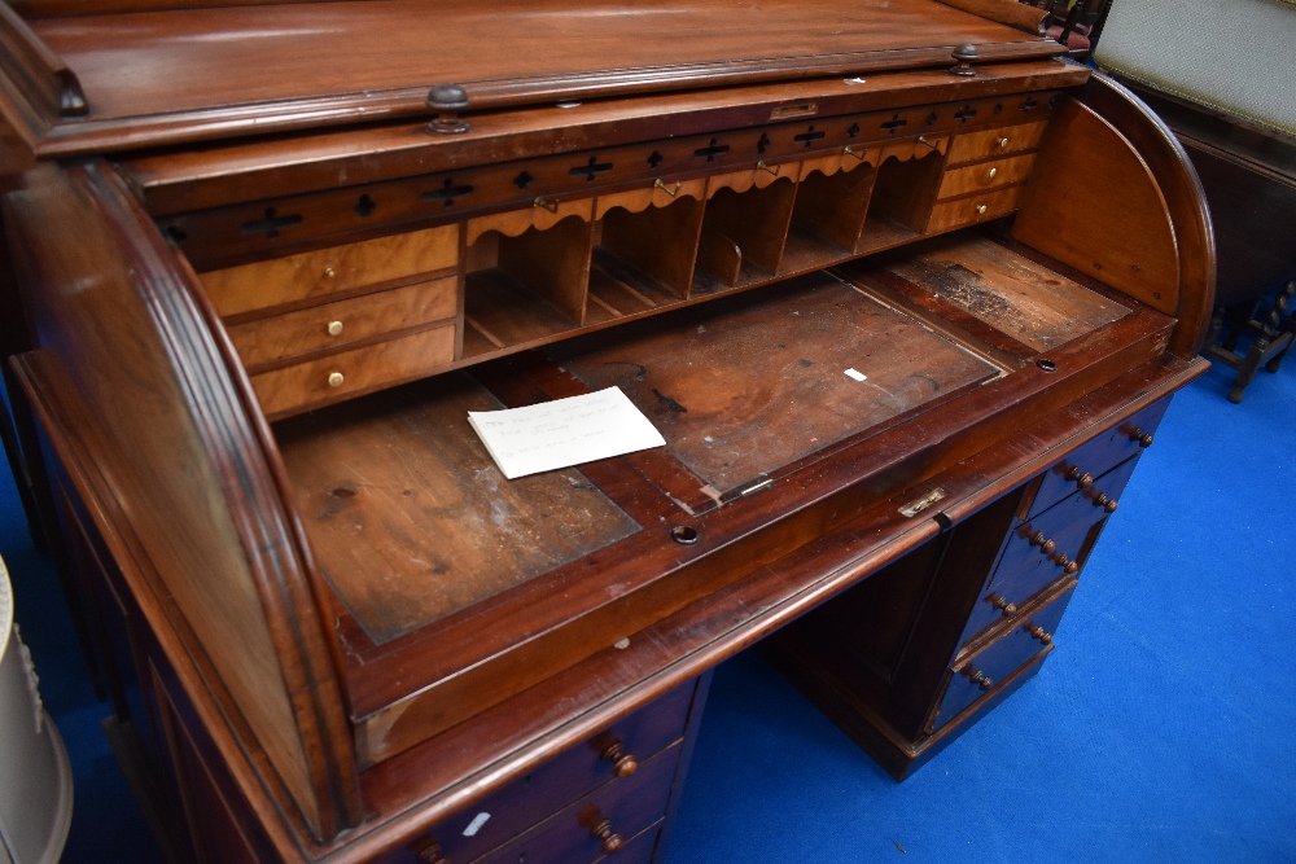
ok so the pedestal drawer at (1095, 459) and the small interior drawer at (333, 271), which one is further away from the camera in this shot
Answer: the pedestal drawer
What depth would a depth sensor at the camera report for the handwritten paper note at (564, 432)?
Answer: 168 centimeters
